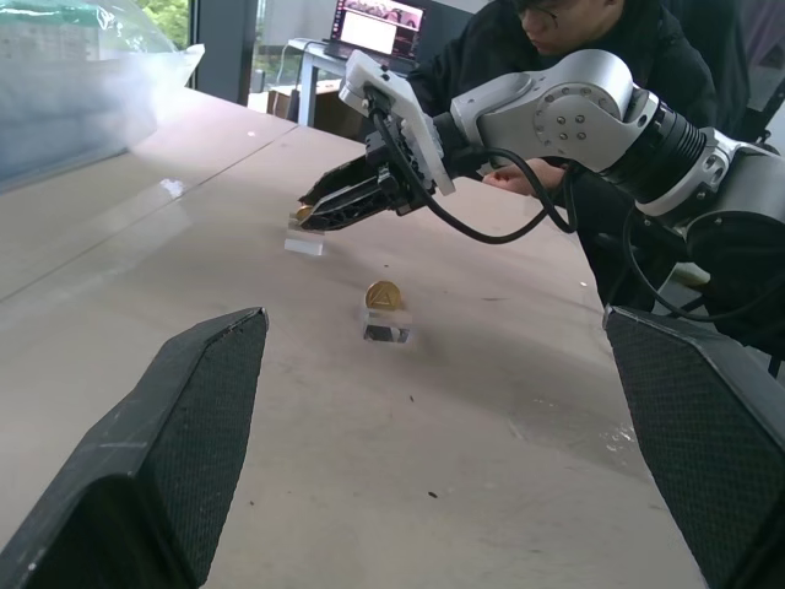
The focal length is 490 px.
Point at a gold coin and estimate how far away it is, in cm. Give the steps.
Location: (383, 297)
Edges: (366, 295), (401, 295)
Size in the image = 401 - 366 = 35 px
Real size ≈ 2.4 cm
Distance = focal length * real size / size in the image = 490 * 2.4 / 35 = 33.6 cm
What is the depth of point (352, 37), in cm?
149.6
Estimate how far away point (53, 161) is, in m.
0.380
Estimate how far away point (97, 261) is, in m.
0.307
